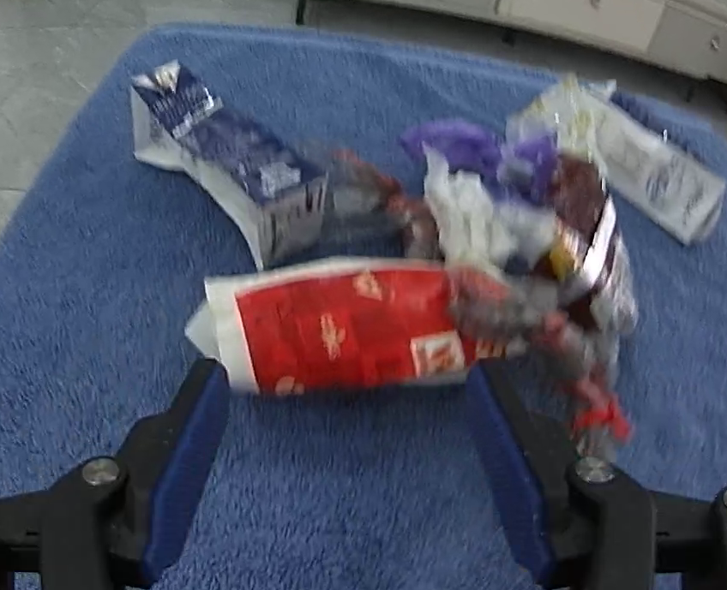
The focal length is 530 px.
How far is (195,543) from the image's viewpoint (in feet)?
0.570

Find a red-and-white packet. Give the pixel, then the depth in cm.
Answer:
(339,340), 19.6 cm

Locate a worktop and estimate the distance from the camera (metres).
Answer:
[357,554], 0.182 metres

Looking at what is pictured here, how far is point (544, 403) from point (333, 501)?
10.9 centimetres

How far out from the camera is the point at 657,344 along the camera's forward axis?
0.880 ft

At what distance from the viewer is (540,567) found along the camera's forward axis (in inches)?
2.74

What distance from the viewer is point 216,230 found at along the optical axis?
26.7cm

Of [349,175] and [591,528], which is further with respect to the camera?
[349,175]

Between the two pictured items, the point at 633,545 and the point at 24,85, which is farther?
the point at 24,85

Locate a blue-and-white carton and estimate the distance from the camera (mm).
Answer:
(228, 160), 229 mm

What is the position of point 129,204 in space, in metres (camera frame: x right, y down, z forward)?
(-0.129, -0.048, 0.267)

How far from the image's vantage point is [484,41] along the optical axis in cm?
161.8

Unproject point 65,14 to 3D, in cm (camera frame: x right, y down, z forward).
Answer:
(-101.8, -92.4, 139.0)

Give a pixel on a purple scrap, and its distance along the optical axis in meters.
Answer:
(455, 143), 0.300 meters

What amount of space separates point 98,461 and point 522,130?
0.929 feet

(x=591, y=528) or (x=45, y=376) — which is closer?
(x=591, y=528)

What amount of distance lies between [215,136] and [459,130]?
143 mm

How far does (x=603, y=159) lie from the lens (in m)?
0.346

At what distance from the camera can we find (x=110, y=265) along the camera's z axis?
0.788 ft

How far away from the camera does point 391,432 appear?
0.217m

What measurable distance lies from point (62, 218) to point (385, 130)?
8.61 inches
